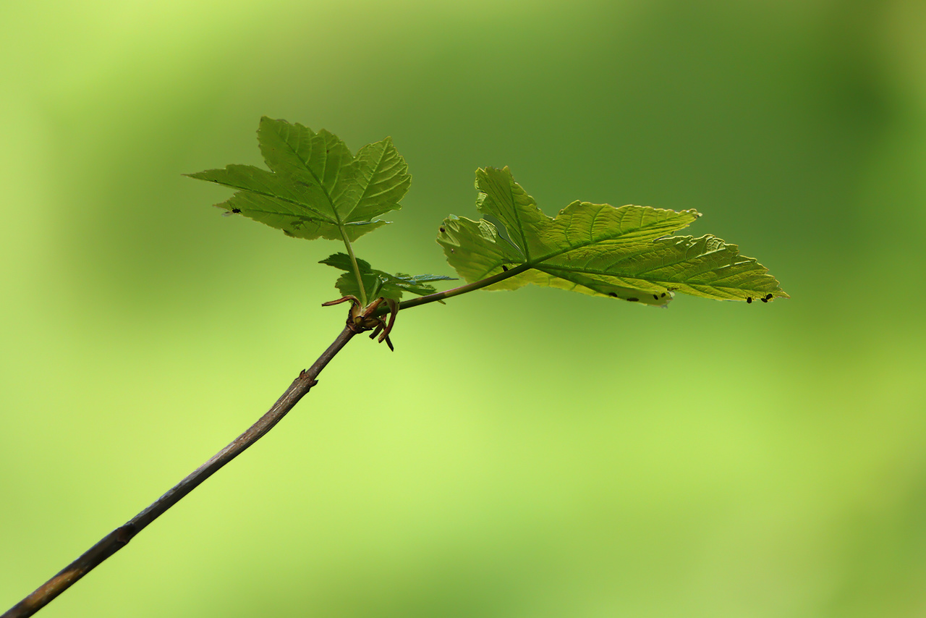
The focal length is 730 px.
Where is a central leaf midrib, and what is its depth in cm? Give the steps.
Pixel: (632, 276)
Edges: (531, 267), (741, 289)
Apparent size = sqrt((741 - 531)^2 + (289 - 267)^2) = 211 px
Physical size ≈ 4.6 cm
Distance = focal length * physical size / apparent size = 730 * 4.6 / 211 = 15.9 cm
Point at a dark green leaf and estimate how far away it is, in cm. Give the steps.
Pixel: (315, 184)
Edges: (189, 174), (407, 187)
Apparent size = sqrt((407 - 189)^2 + (187 - 174)^2) = 218 px
Physical size ≈ 4.2 cm
Distance = focal length * physical size / apparent size = 730 * 4.2 / 218 = 14.1 cm
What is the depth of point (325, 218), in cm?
14.6
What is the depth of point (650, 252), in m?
0.148
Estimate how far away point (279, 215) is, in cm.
14.6
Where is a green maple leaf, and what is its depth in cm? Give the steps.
Pixel: (595, 248)
Edges: (443, 226), (787, 296)
Apparent size = sqrt((787 - 443)^2 + (296 - 226)^2) = 351 px
Physical size ≈ 7.1 cm
Distance = focal length * physical size / apparent size = 730 * 7.1 / 351 = 14.8 cm
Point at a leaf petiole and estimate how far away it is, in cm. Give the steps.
Pixel: (461, 288)
Edges: (377, 314), (529, 268)
Apparent size = sqrt((529 - 377)^2 + (314 - 268)^2) = 159 px
Physical size ≈ 3.2 cm
Distance = focal length * physical size / apparent size = 730 * 3.2 / 159 = 14.7 cm
